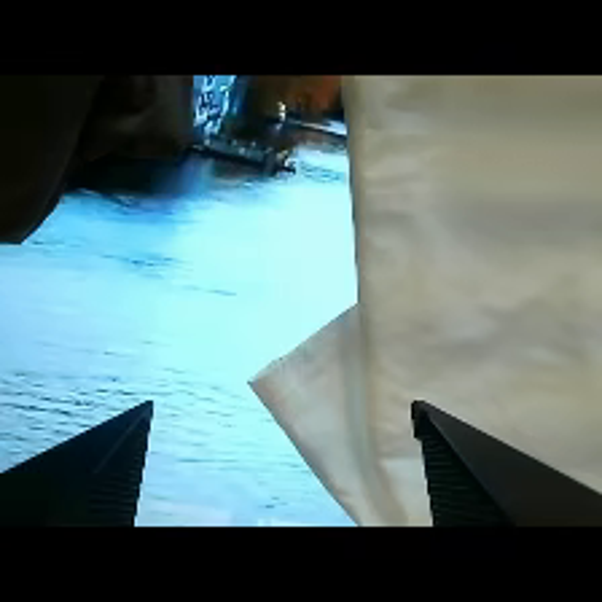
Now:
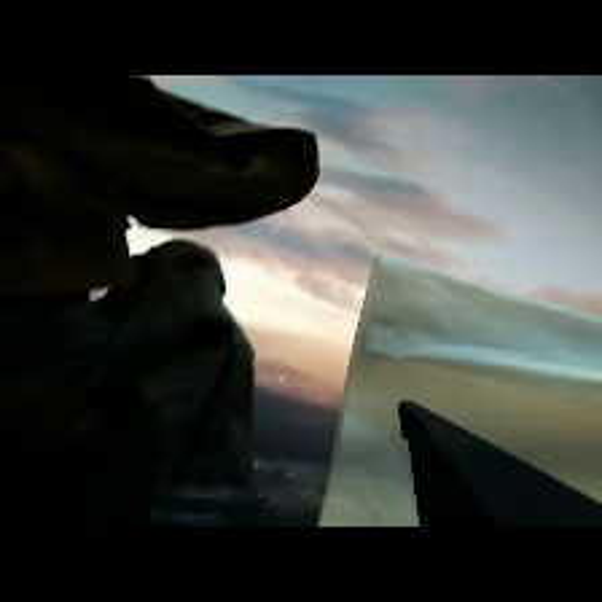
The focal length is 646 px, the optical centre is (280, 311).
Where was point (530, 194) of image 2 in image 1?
out of view
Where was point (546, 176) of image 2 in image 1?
out of view
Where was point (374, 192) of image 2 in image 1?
out of view
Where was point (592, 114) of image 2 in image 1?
out of view
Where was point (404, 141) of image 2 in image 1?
out of view
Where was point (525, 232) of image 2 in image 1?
out of view
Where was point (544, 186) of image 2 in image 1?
out of view
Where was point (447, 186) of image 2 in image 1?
out of view
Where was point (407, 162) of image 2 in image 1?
out of view
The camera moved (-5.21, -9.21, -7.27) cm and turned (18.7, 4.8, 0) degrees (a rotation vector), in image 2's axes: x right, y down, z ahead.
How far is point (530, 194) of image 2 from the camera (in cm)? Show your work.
In image 1: out of view, so can't triangulate
Estimated depth ≈ 53.8 cm
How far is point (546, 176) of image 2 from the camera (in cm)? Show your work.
In image 1: out of view, so can't triangulate
Estimated depth ≈ 54.6 cm
